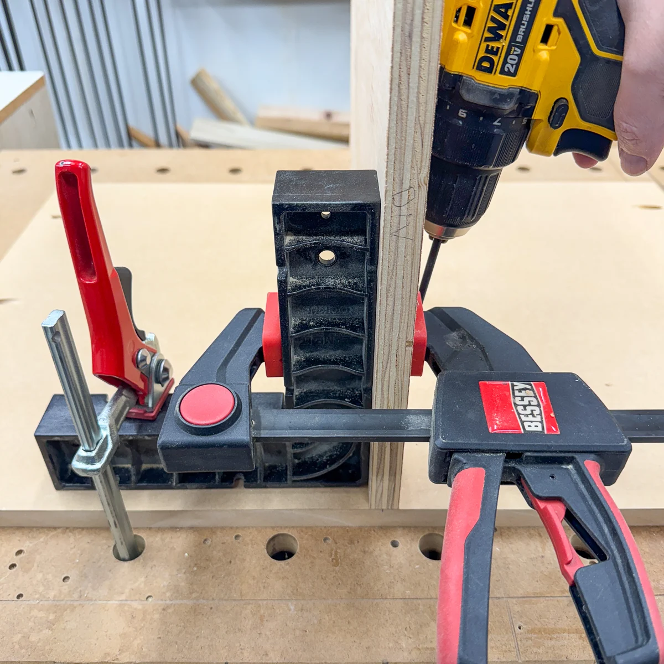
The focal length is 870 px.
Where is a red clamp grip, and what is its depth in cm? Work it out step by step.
Pixel: (100, 288)
Edge pixels: (65, 160), (140, 417)
Size in pixels = sqrt((140 - 65)^2 + (417 - 160)^2) = 268 px
Physical size ≈ 15.6 cm
Distance = focal length * physical size / size in pixels = 870 * 15.6 / 268 = 50.6 cm
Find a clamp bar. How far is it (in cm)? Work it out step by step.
Pixel: (92, 427)
Edge pixels: (56, 309), (133, 558)
Size in pixels = sqrt((133 - 56)^2 + (558 - 309)^2) = 261 px
Physical size ≈ 15.0 cm
Distance = focal length * physical size / size in pixels = 870 * 15.0 / 261 = 50.0 cm
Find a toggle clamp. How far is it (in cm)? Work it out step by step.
Pixel: (108, 352)
Edge pixels: (82, 163), (128, 558)
Size in pixels = sqrt((128 - 82)^2 + (558 - 163)^2) = 398 px
Physical size ≈ 23.5 cm
Distance = focal length * physical size / size in pixels = 870 * 23.5 / 398 = 51.4 cm
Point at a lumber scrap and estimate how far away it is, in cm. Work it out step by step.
Pixel: (253, 136)
Edge pixels: (192, 129), (345, 146)
Size in pixels = sqrt((345 - 192)^2 + (146 - 129)^2) = 154 px
Physical size ≈ 27.6 cm
Distance = focal length * physical size / size in pixels = 870 * 27.6 / 154 = 155.9 cm
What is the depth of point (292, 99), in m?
1.665
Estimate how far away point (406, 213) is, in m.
0.446
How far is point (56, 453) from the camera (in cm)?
57.7
